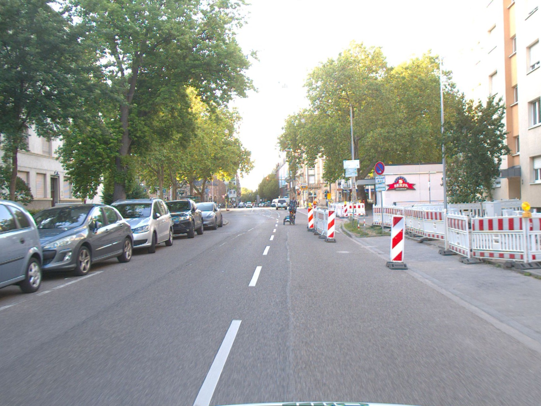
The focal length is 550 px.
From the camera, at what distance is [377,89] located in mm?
56205

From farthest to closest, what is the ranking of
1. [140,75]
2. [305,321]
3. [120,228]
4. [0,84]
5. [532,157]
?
[140,75]
[532,157]
[0,84]
[120,228]
[305,321]

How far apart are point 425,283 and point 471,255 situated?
11.9 ft

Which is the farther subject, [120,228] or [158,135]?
[158,135]

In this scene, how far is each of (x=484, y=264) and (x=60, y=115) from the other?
44.1 feet

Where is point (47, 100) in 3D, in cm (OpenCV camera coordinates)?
(-714, -314, 1788)

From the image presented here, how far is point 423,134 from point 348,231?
3476cm

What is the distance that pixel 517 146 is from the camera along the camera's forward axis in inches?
1237

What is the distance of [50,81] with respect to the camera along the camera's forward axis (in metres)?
17.8

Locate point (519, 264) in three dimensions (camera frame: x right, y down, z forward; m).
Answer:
(5.16, 1.21, 11.09)

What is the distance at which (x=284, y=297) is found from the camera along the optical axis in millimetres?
8638

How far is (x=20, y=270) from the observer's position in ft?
30.5

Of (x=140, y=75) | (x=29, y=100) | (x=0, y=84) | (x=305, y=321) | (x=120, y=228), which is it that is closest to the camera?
(x=305, y=321)

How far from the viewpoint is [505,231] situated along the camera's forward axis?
11.7 metres

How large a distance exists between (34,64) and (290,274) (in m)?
10.8

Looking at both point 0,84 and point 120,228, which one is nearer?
point 120,228

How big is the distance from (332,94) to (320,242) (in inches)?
1660

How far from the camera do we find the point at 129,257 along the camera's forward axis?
14651mm

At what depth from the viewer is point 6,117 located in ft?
59.6

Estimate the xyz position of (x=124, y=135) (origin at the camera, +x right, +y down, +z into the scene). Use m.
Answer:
(-8.15, -3.59, 31.03)

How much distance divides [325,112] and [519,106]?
122 feet

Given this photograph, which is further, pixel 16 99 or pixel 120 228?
pixel 16 99

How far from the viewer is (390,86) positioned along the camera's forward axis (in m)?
63.2
